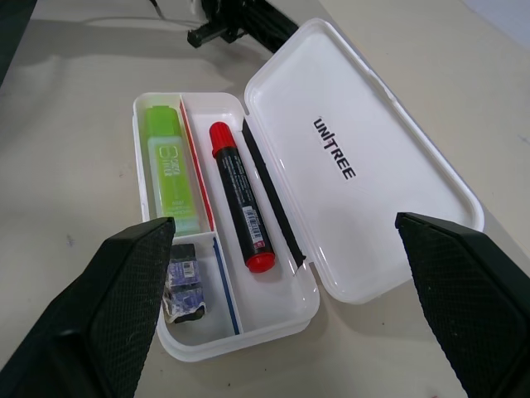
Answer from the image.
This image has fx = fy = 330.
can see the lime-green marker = 1
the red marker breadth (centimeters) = 1.8
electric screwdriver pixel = not found
